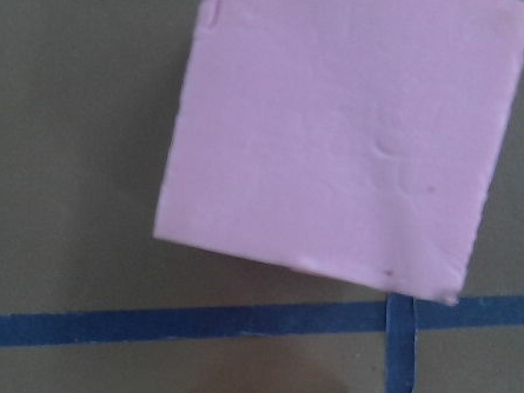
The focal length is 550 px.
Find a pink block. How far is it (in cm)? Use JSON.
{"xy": [343, 135], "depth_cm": 10.3}
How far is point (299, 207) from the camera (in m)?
0.104
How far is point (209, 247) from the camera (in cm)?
10.3
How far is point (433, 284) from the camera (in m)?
0.108
